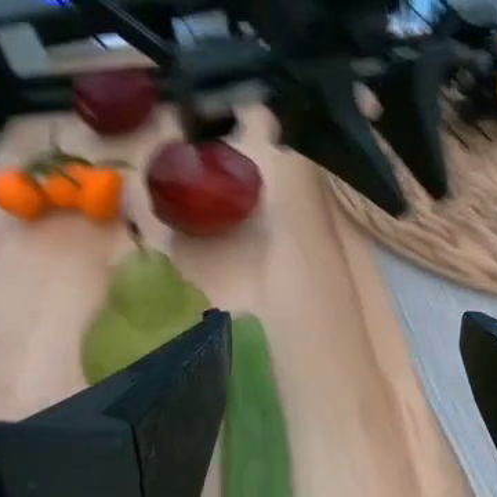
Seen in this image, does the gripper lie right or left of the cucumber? Right.
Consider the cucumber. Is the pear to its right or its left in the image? Left.
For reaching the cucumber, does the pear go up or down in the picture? Down.
